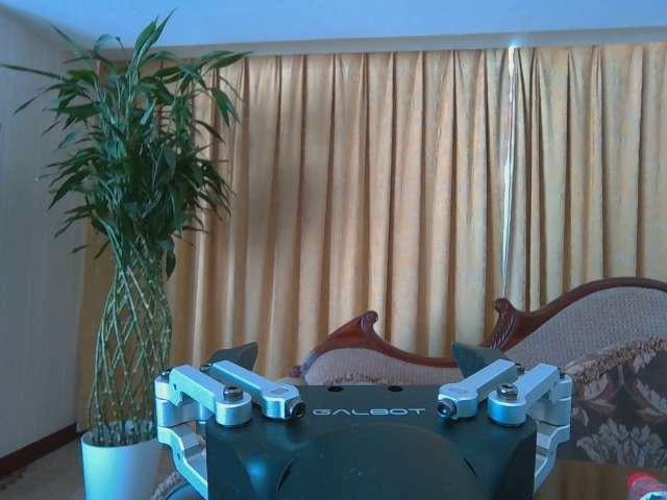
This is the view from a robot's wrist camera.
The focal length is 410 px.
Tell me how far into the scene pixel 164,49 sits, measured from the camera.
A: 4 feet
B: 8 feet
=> B
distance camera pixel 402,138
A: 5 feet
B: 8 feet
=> B
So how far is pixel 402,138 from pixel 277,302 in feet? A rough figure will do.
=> 4 feet
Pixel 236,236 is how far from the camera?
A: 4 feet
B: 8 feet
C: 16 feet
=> B
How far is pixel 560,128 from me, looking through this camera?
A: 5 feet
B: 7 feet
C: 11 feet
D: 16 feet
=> B
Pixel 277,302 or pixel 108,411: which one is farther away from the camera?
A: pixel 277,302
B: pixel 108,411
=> A
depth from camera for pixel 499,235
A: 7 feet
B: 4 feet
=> A
